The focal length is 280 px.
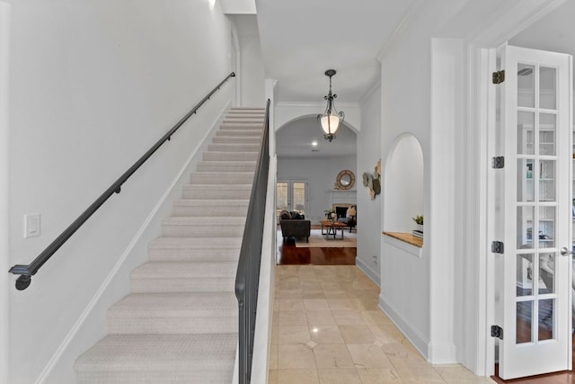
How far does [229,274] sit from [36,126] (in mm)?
1476

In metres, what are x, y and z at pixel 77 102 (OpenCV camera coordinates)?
(-1.24, -0.53, 1.68)

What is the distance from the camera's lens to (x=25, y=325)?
1.32 meters

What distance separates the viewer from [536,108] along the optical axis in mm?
2145

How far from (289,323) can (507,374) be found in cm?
185

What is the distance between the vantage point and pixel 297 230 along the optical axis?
8.33 metres

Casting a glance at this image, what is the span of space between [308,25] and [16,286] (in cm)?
304

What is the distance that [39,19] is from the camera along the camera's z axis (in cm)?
142

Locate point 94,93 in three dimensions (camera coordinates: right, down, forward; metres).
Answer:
(-1.25, -0.63, 1.83)

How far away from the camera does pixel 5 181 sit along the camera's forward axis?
1245 millimetres

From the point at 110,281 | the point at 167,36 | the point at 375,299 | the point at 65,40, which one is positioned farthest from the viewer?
the point at 375,299

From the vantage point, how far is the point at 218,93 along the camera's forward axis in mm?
4961

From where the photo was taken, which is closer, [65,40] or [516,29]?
[65,40]

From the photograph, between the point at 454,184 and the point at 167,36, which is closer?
the point at 454,184

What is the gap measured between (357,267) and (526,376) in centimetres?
330

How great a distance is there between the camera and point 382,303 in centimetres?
341

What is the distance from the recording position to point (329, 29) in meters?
2.96

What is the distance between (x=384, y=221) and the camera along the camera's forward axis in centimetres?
350

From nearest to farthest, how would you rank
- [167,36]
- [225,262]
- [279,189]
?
[225,262] → [167,36] → [279,189]

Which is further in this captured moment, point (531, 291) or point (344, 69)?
point (344, 69)

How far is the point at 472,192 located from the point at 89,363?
2.79 meters

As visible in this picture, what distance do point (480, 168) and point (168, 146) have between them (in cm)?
282

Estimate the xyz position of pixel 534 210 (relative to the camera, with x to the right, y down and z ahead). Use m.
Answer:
(1.87, 0.14, 2.15)
